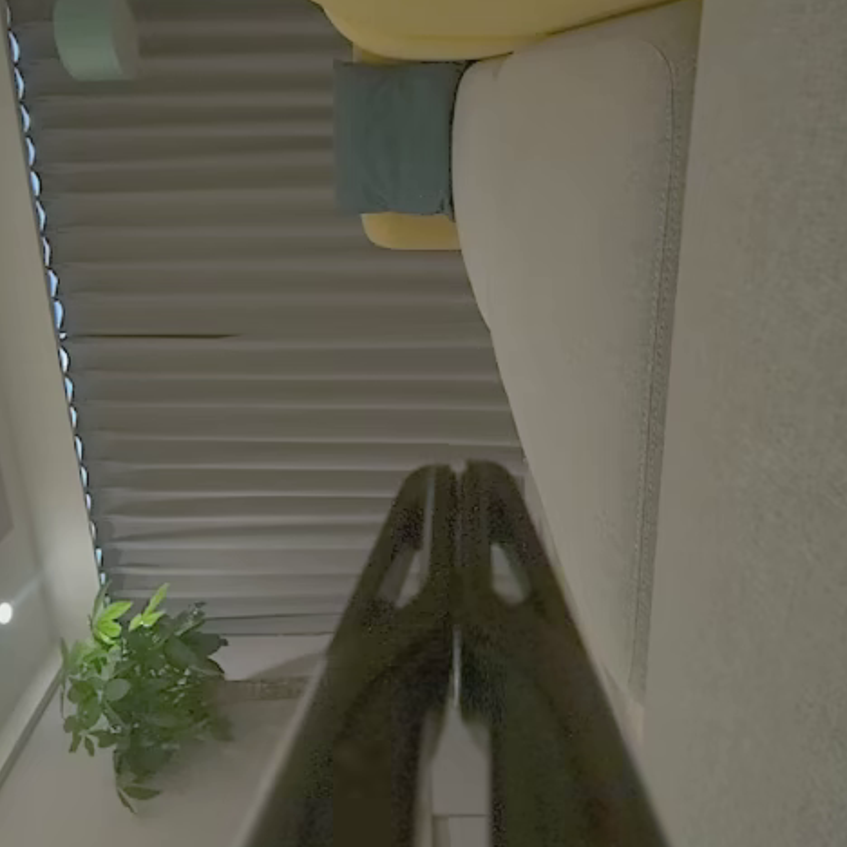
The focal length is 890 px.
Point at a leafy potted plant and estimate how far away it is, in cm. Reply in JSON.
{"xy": [147, 672], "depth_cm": 353.9}
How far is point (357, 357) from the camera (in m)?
3.95
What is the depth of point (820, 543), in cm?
24.9
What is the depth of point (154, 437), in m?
4.05
